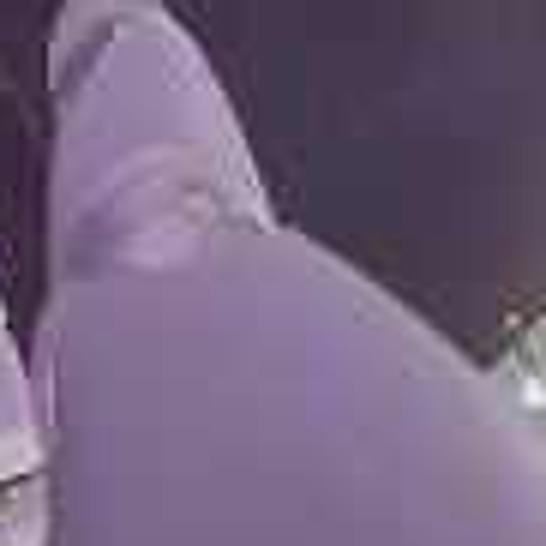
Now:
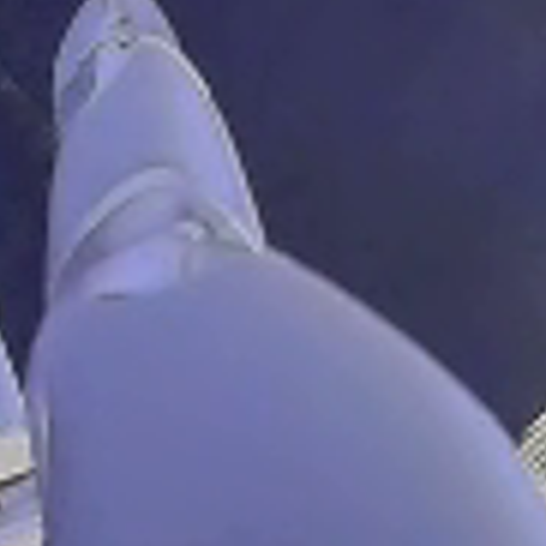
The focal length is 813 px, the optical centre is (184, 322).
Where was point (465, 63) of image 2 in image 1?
[407, 43]
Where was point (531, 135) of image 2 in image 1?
[465, 126]
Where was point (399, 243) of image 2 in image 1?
[322, 212]
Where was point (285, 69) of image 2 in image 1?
[225, 20]
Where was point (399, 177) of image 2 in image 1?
[329, 146]
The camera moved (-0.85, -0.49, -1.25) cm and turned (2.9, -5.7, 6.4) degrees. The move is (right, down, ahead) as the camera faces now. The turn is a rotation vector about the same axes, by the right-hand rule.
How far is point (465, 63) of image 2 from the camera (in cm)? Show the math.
Same point in image 1: (407, 43)
Lens distortion: too large to triangulate
Estimated depth ≈ 105.2 cm
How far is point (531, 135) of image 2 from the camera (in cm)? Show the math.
Same point in image 1: (465, 126)
Lens distortion: too large to triangulate
Estimated depth ≈ 108.1 cm
